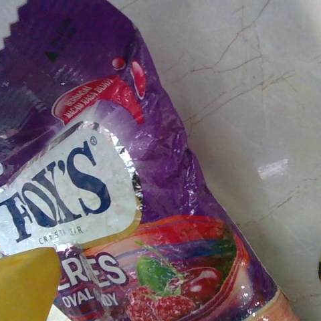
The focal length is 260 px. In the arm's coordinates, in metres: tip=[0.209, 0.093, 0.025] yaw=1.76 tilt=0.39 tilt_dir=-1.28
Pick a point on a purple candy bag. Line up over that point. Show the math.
Purple candy bag: at (141, 221)
Spot straight below the gripper: (188, 260)
Offset right in the picture ≈ -0.008 m
Offset up in the picture ≈ 0.028 m
Picture right, in the arm's axes = (cos(yaw), sin(yaw)) = (cos(1.76), sin(1.76)) = (-0.188, 0.982)
Picture up, in the arm's axes = (-sin(yaw), cos(yaw)) = (-0.982, -0.188)
Move = offset right × picture right + offset up × picture up = -0.008 × (-0.188, 0.982) + 0.028 × (-0.982, -0.188) = (-0.026, -0.013) m
Target = tip + move = (0.209, 0.093) + (-0.026, -0.013) = (0.183, 0.080) m
Distance to move = √((-0.026)² + (-0.013)²) = 0.029 m
Lined up to begin with (within 0.02 m)? 0.029 ≥ 0.02, so no
